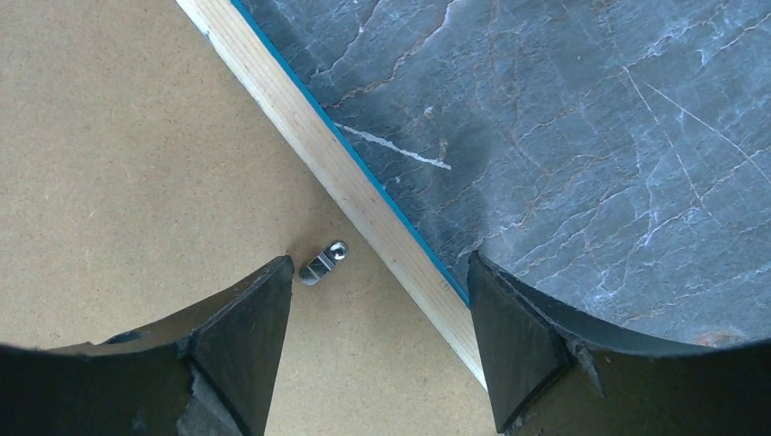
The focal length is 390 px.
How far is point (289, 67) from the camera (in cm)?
14.8
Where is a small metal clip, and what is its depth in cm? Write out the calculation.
Location: (333, 254)
Opposite edges: (302, 282), (345, 244)
Span in pixels = √((345 − 302)² + (282 − 244)²) = 57 px
Physical span ≈ 2.3 cm
Distance = focal length × physical span ÷ span in pixels = 390 × 2.3 ÷ 57 = 15.7 cm
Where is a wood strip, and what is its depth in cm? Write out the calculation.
Location: (250, 59)
Opposite edges: (330, 193), (361, 168)
Span in pixels = √((361 − 330)² + (193 − 168)²) = 40 px
Physical span ≈ 1.5 cm
Distance = focal length × physical span ÷ span in pixels = 390 × 1.5 ÷ 40 = 14.6 cm
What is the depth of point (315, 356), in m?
0.17
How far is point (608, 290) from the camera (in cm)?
16.2
